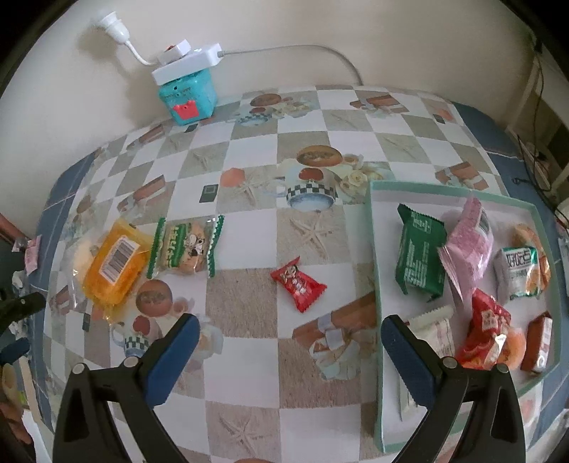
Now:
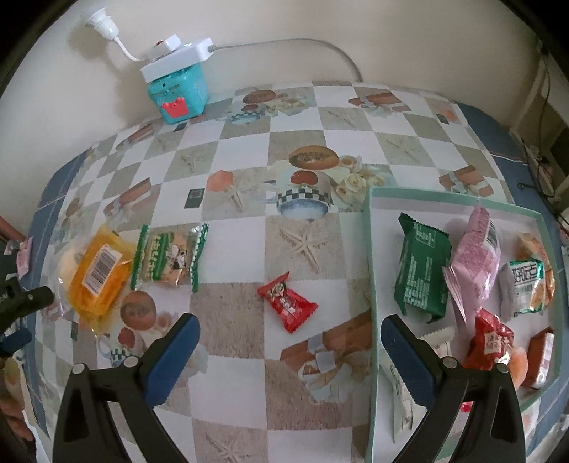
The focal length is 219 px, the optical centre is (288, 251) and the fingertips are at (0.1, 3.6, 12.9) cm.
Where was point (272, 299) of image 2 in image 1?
[285, 280]
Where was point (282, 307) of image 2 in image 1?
[294, 287]
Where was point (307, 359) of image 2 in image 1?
[317, 337]
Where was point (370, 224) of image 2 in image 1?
[372, 215]
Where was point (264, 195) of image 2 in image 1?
[275, 190]
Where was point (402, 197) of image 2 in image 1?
[400, 189]
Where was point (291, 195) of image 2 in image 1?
[299, 189]
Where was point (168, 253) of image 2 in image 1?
[186, 242]
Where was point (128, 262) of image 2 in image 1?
[145, 252]
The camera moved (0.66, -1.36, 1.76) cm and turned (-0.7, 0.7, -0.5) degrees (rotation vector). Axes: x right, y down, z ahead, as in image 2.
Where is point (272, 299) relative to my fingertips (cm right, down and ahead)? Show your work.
Same point in image 1: (285, 280)
Lens distortion: small
Without the rotation = (285, 280) rotated by (0.7, -0.7, 0.5) degrees = (282, 277)
Parallax in y = 277 - 299 = -22 px
Pixels from centre = 277 - 251 = 26 px
Depth = (focal length * move down - pixels from centre * move ahead) / parallax = (219 * (-1.36) - 26 * 1.76) / (-22) = (-297.84 - 45.76) / (-22) = -343.6 / (-22) = 15.6 cm
Right of the camera = (x - centre x) * depth / focal length = (272 - 288) * 15.6 / 219 = -1.1 cm
Down from the camera = (y - centre y) * depth / focal length = (299 - 251) * 15.6 / 219 = 3.4 cm
From the fingertips = (right, down, depth) - fingertips = (-1.1, 3.4, 15.6) - (0.1, 3.6, 12.9) = (-1.2, -0.2, 2.7) cm
Is that point where the fingertips would close? no
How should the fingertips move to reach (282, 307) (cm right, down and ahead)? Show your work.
Same point in image 1: (294, 287)
Lens distortion: small
Without the rotation = (294, 287) rotated by (0.7, -0.7, 0.5) degrees = (291, 284)
Parallax in y = 284 - 307 = -23 px
Pixels from centre = 284 - 251 = 33 px
Depth = (focal length * move down - pixels from centre * move ahead) / parallax = (219 * (-1.36) - 33 * 1.76) / (-23) = (-297.84 - 58.08) / (-23) = -355.92 / (-23) = 15.5 cm
Right of the camera = (x - centre x) * depth / focal length = (282 - 288) * 15.5 / 219 = -0.4 cm
Down from the camera = (y - centre y) * depth / focal length = (307 - 251) * 15.5 / 219 = 4.0 cm
From the fingertips = (right, down, depth) - fingertips = (-0.4, 4.0, 15.5) - (0.1, 3.6, 12.9) = (-0.5, 0.4, 2.6) cm
Is that point where the fingertips would close? no
